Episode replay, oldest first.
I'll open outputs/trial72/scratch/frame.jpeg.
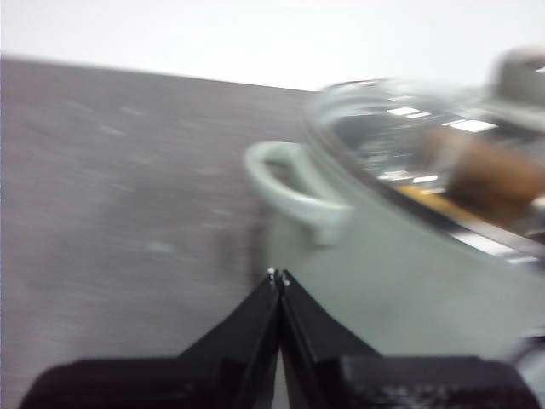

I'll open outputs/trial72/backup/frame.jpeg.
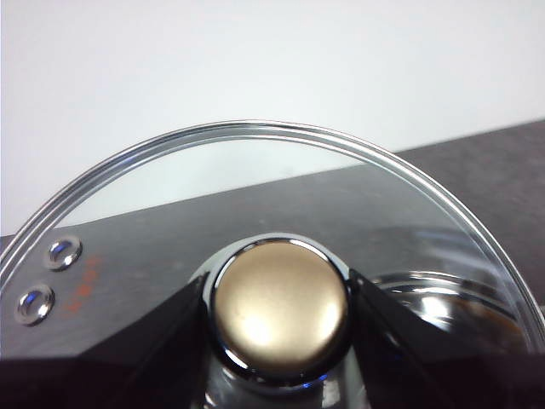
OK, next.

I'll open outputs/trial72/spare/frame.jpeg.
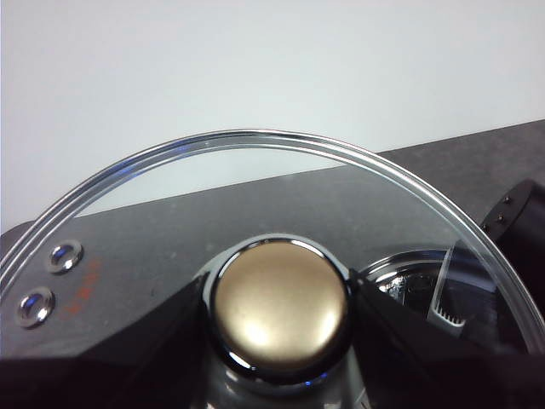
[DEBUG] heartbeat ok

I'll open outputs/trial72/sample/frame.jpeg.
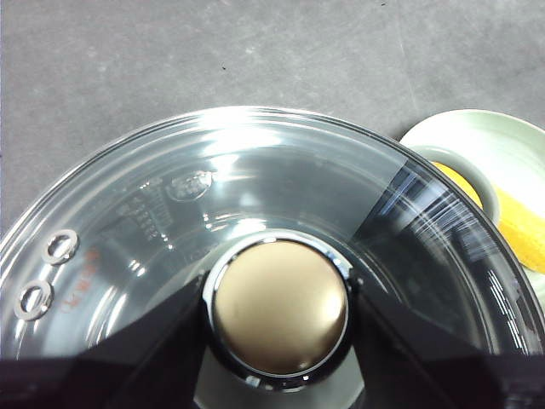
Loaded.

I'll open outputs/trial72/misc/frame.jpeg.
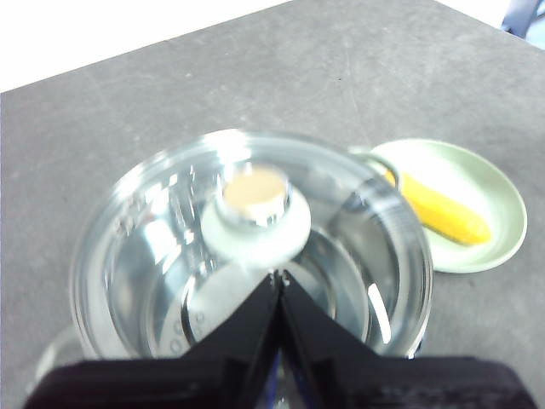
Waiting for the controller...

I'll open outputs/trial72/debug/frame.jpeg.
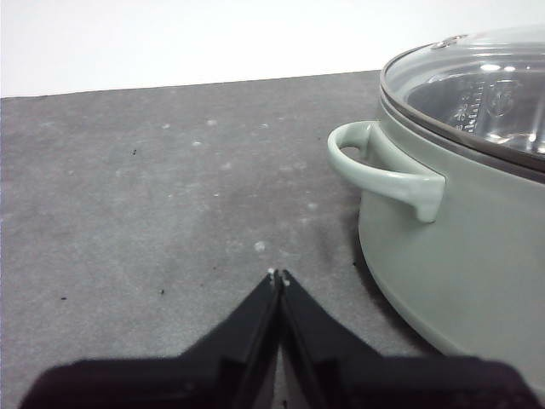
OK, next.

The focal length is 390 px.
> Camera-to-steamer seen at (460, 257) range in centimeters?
Around 18.2 cm
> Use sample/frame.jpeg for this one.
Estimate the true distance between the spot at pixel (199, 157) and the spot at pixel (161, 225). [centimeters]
Around 4.1 cm
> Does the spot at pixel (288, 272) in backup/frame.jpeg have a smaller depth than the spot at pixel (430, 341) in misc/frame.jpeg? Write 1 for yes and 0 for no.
1
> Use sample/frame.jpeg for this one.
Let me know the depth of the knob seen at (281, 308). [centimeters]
Around 10.6 cm
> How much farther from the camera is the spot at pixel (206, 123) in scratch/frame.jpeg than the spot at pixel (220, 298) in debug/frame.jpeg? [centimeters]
27.8 cm
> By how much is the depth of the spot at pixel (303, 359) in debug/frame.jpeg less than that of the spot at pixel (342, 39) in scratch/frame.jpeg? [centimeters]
66.9 cm
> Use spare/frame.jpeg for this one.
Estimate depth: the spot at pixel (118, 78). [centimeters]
Around 71.7 cm
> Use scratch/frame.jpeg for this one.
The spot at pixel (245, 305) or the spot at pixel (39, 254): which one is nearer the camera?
The spot at pixel (245, 305)
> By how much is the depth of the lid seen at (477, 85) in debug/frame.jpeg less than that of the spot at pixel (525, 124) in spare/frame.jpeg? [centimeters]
58.3 cm
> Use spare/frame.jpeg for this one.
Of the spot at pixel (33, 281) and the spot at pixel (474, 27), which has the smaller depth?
The spot at pixel (33, 281)
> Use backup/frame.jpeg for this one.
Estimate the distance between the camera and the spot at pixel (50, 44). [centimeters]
Around 62.1 cm
